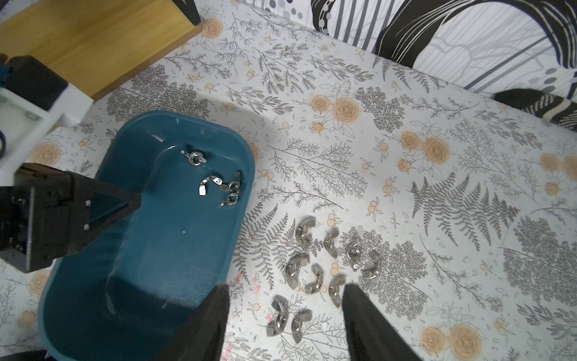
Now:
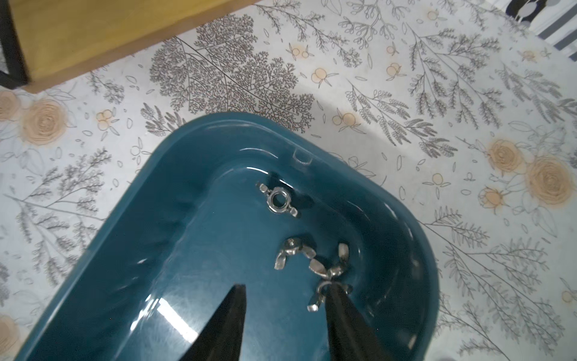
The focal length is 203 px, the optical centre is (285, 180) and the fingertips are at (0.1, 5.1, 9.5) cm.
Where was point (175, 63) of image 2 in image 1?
[121, 101]
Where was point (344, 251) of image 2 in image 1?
[237, 175]
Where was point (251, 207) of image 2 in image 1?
[181, 166]
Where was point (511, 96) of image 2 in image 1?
[318, 71]
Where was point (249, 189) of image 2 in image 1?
[178, 157]
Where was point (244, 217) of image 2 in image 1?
[178, 173]
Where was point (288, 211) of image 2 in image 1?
[201, 162]
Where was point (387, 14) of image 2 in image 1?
[242, 44]
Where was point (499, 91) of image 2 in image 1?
[311, 70]
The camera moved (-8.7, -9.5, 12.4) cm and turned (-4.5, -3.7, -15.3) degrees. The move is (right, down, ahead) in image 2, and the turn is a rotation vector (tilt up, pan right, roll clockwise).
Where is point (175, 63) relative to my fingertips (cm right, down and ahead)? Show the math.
In image 1: (121, 101)
Lens distortion: small
Without the rotation = (121, 101) rotated by (4.5, 3.7, 15.3) degrees = (163, 47)
Shift in y = 47 − 63 = -16 px
Pixels from centre = 47 − 180 = -133 px
Depth = (focal length × move down − pixels from centre × move ahead) ÷ shift = (203 × (-9.5) − (-133) × 12.4) ÷ (-16) = (-1928.5 − (-1649.2)) ÷ (-16) = -279.3 ÷ (-16) = 17.5 cm
Right of the camera ≈ -9.5 cm
Down from the camera ≈ -9.4 cm
Offset = (right, down, depth) − fingertips = (-9.5, -9.4, 17.5) − (0.1, 5.1, 9.5) = (-9.6, -14.5, 8.0) cm
Would closing now pinch that exact spot? no
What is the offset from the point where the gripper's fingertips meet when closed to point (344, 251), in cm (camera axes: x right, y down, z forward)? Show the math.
In image 1: (237, 175)
Lens distortion: small
Without the rotation = (237, 175) rotated by (4.5, 3.7, 15.3) degrees = (255, 149)
Shift in y = 149 − 251 = -102 px
Pixels from centre = 149 − 180 = -31 px
Depth = (focal length × move down − pixels from centre × move ahead) ÷ shift = (203 × (-9.5) − (-31) × 12.4) ÷ (-102) = (-1928.5 − (-384.4)) ÷ (-102) = -1544.1 ÷ (-102) = 15.1 cm
Right of the camera ≈ 4.4 cm
Down from the camera ≈ 5.0 cm
Offset = (right, down, depth) − fingertips = (4.4, 5.0, 15.1) − (0.1, 5.1, 9.5) = (4.3, -0.1, 5.6) cm
Would closing now pinch that exact spot? no
